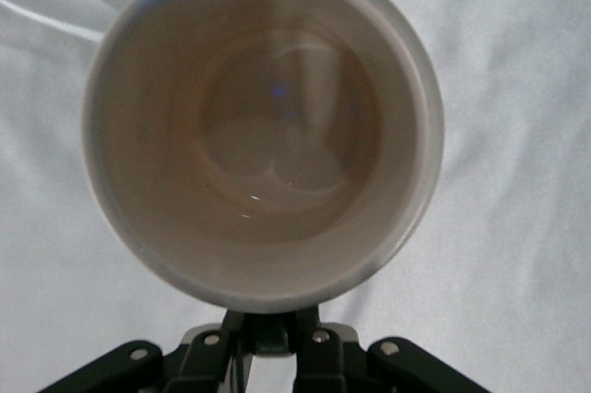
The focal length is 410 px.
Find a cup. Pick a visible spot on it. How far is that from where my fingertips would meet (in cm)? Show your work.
Where the fingertips would meet: pixel (276, 303), depth: about 16.4 cm
Cup: pixel (264, 124), depth: about 18.4 cm
Ahead = object depth - fingertip depth = 18.4 - 16.4 = 2.0 cm
Right of the fingertips: about -0.7 cm
Down from the fingertips: about -7.4 cm
Straight-line distance = sqrt(ahead^2 + right^2 + down^2) = sqrt(2.0^2 + (-0.7)^2 + (-7.4)^2) = 7.7 cm
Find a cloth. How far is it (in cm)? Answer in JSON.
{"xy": [513, 282], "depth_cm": 22.7}
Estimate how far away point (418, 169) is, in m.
0.134
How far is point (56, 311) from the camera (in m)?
0.227
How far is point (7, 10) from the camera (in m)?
0.213
